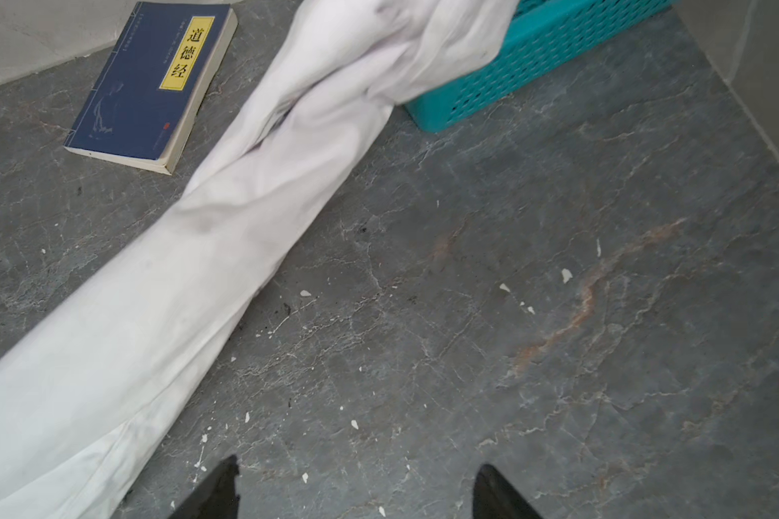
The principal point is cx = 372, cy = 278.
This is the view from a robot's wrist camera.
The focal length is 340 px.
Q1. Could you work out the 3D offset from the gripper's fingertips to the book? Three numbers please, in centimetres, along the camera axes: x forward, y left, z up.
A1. (24.3, 22.1, 20.0)

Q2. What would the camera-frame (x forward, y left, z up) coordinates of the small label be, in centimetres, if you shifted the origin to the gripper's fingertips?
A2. (25.6, 17.8, 26.7)

